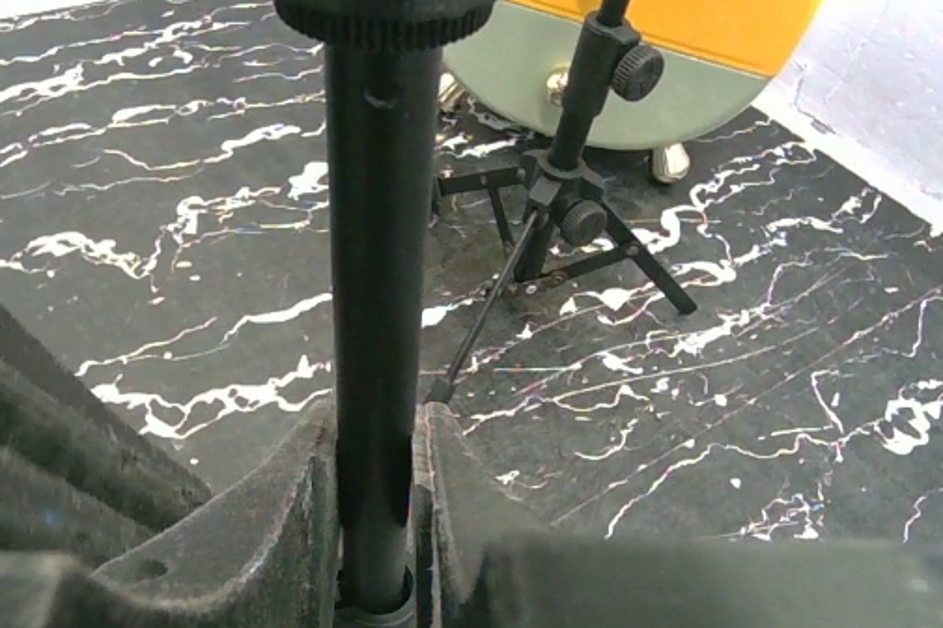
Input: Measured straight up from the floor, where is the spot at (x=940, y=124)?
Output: It's 4.6 cm up.
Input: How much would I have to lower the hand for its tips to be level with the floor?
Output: I'd estimate 17.9 cm.
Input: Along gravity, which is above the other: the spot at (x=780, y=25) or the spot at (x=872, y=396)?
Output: It's the spot at (x=780, y=25).
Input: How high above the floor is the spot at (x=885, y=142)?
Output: Its height is 1.7 cm.
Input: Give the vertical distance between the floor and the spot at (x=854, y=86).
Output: It's 3.8 cm up.
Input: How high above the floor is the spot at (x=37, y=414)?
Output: Its height is 19.2 cm.
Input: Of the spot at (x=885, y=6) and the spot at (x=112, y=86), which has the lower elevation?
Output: The spot at (x=112, y=86) is lower.
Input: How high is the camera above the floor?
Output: The camera is at 30.0 cm.
